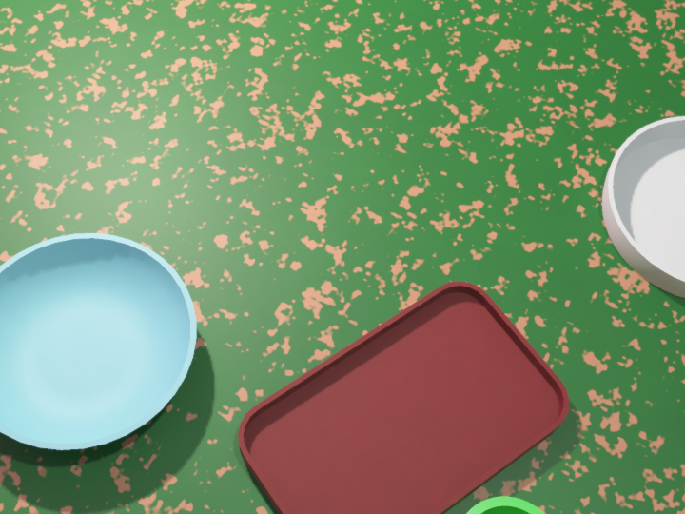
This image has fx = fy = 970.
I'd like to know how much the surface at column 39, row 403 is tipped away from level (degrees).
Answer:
About 18°
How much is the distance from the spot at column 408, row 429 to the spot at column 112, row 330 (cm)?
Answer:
About 16.1 cm
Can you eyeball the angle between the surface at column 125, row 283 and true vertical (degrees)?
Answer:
About 56°
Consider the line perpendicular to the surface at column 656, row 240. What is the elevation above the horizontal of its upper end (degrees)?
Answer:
About 90°
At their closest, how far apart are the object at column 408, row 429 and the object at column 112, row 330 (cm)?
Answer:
About 3.5 cm
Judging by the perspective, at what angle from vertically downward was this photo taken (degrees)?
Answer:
About 28°
